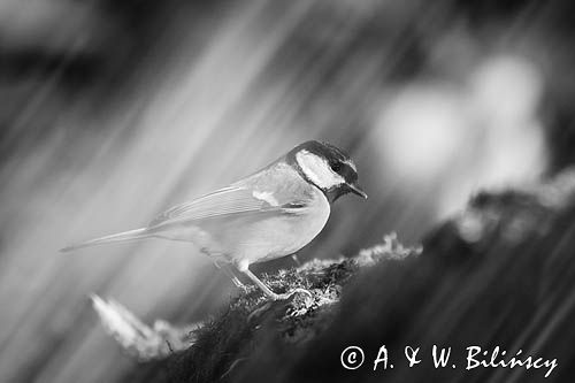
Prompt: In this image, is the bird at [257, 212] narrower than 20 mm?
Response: no

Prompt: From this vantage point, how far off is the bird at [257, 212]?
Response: Roughly 384 mm from the viewpoint.

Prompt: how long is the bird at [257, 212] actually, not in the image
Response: 133 mm or so.

